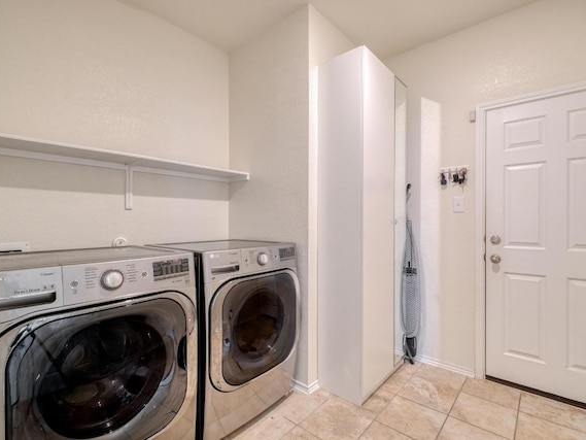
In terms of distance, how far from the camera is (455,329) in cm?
210

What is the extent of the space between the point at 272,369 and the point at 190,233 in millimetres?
1176

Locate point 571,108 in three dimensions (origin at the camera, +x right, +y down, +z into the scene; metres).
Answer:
(1.70, -0.68, 1.68)

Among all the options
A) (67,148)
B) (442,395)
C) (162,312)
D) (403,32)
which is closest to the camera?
(162,312)

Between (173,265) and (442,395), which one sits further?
(442,395)

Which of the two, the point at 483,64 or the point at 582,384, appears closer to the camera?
the point at 582,384

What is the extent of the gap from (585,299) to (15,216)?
324cm

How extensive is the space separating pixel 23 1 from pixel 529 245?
327cm

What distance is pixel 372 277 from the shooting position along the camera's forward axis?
1.81 metres

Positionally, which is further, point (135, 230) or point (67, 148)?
point (135, 230)

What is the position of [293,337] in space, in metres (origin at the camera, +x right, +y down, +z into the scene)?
(0.00, 0.73, 1.80)

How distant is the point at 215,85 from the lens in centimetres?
242

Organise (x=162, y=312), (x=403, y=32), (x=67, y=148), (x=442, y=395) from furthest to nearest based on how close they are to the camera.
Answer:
(x=403, y=32)
(x=442, y=395)
(x=67, y=148)
(x=162, y=312)

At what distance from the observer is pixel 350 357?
1771mm

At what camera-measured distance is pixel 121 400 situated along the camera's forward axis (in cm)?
116

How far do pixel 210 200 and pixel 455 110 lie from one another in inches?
79.7

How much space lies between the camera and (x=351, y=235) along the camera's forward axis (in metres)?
1.78

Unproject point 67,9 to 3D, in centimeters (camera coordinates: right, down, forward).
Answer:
(-129, -121, 171)

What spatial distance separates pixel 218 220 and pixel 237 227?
0.56ft

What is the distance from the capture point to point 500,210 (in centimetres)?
193

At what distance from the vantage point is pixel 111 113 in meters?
1.88

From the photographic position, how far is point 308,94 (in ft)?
6.22

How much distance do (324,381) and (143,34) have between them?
8.66 feet
